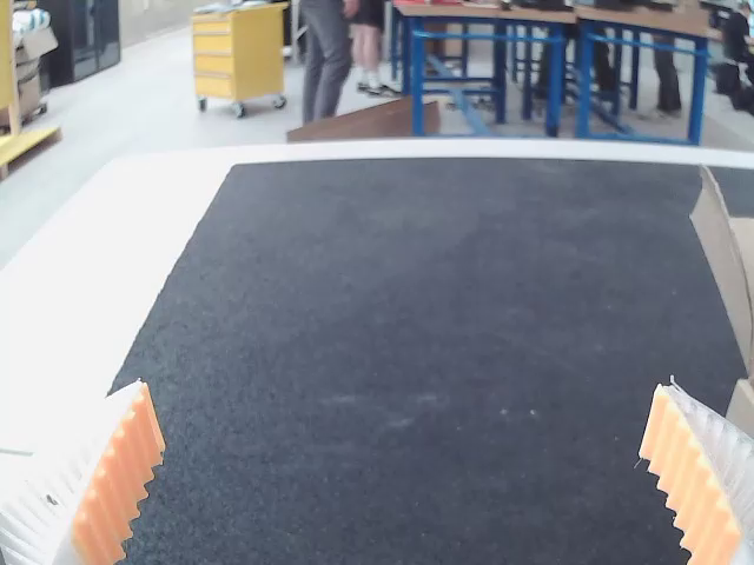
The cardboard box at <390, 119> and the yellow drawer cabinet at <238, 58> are 234.0 centimeters apart.
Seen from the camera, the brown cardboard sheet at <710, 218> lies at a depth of 34.3 centimeters.
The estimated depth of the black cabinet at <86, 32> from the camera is 606.6 centimeters.
